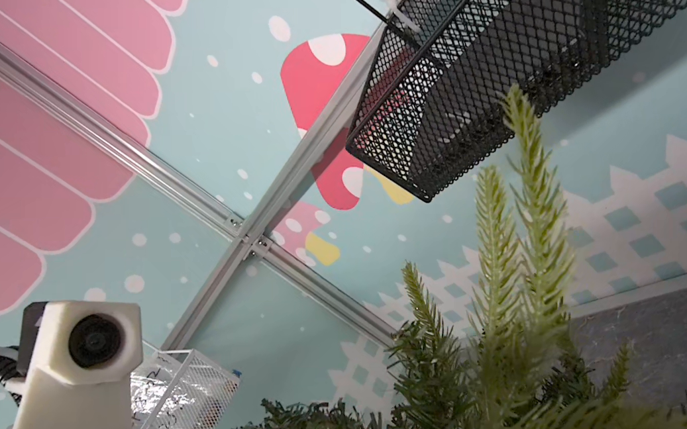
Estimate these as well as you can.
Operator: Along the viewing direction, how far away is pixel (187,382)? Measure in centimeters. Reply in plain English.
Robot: The range from the camera to pixel (187,382) is 61.4 centimeters.
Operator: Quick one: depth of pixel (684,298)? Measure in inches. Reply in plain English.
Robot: Pixel (684,298) is at a depth of 18.1 inches.
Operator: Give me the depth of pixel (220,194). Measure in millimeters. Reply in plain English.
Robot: The distance between the lens and pixel (220,194) is 862 millimeters.
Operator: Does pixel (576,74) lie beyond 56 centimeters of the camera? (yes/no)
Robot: No
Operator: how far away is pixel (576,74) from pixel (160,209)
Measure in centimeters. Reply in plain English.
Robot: The distance from pixel (160,209) to pixel (576,74) is 75.7 centimeters.
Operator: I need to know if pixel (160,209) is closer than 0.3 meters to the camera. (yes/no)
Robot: No
